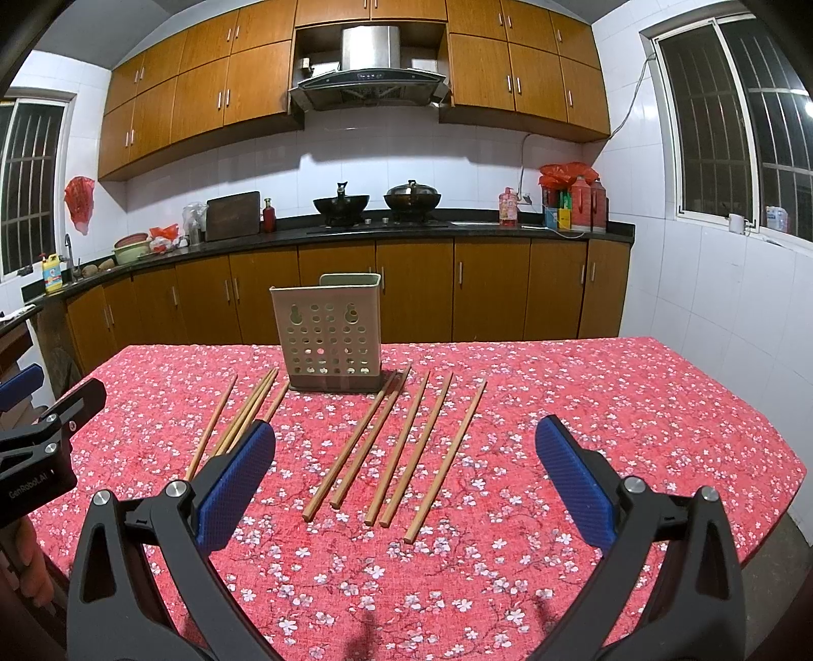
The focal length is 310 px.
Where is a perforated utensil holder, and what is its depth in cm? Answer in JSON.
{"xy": [329, 327], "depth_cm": 37.2}
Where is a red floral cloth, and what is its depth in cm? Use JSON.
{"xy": [498, 561], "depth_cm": 17.8}
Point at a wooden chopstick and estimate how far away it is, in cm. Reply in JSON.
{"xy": [433, 492], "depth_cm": 24.4}
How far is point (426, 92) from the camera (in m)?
1.465
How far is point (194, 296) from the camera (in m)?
1.436
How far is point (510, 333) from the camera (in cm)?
167.9
